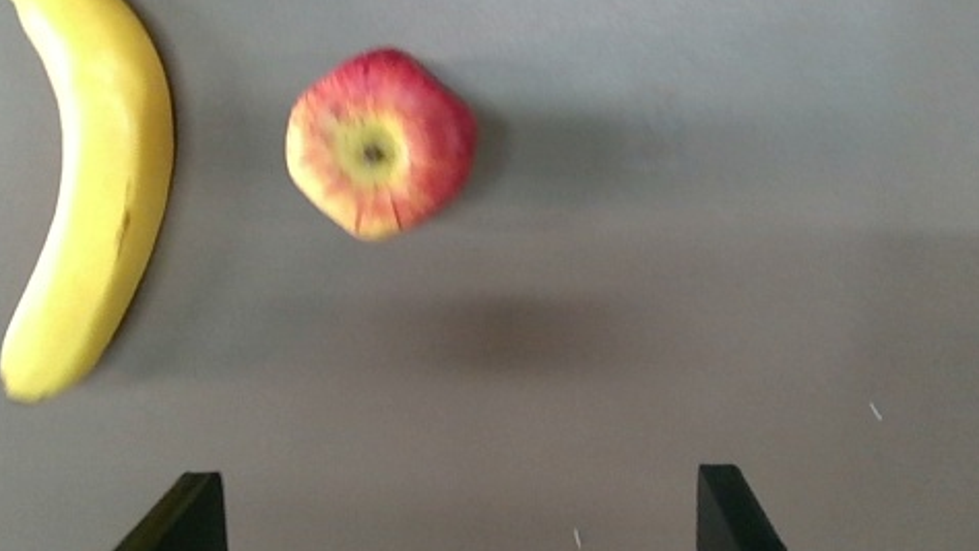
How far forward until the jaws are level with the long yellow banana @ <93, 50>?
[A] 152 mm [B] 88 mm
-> A
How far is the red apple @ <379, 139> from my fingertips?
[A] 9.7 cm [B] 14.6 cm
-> B
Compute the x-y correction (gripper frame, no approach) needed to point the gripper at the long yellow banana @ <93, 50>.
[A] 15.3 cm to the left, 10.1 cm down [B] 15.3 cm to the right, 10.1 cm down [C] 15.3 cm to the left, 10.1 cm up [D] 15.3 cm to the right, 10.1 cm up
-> C
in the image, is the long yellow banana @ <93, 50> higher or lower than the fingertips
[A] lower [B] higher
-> B
